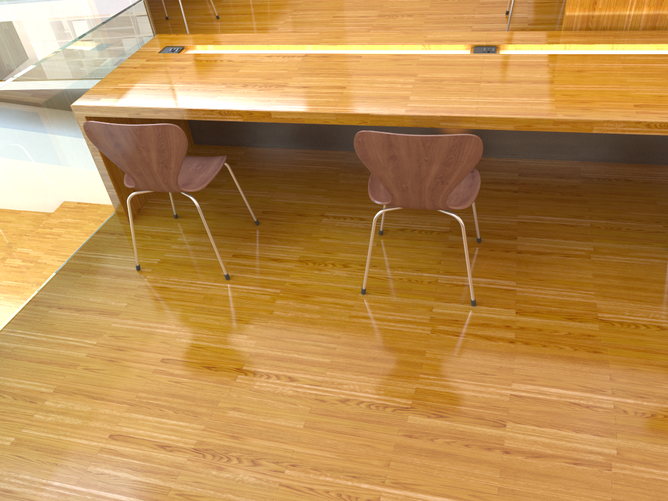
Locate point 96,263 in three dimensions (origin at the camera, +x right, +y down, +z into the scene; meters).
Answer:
(-1.03, 0.06, 2.50)

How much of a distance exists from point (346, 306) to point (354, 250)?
1.06 ft

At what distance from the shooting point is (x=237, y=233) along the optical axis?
2.57 m

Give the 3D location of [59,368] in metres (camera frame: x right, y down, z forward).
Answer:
(-0.98, 0.42, 2.07)

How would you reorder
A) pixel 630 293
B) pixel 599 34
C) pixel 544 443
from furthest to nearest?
1. pixel 599 34
2. pixel 630 293
3. pixel 544 443

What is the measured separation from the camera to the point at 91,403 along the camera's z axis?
76.3 inches

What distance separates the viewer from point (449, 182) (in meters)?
1.81

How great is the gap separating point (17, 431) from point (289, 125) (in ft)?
6.06

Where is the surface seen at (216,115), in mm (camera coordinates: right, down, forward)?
(-445, -509, 2187)

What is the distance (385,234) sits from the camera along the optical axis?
2462 millimetres

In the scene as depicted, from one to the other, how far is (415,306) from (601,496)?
2.78 feet

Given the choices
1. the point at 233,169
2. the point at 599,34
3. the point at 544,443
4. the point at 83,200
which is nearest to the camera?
the point at 544,443

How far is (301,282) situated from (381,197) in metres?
0.51

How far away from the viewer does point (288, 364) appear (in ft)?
6.49

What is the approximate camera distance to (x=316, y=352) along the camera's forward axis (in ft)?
6.59

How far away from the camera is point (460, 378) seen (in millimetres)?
1870

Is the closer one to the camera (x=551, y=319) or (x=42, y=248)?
(x=551, y=319)

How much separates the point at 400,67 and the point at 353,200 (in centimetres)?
65

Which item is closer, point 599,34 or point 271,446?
point 271,446

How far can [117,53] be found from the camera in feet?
8.69

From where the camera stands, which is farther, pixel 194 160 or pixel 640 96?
pixel 194 160

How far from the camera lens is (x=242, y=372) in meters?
1.98

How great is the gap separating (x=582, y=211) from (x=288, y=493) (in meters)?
1.67
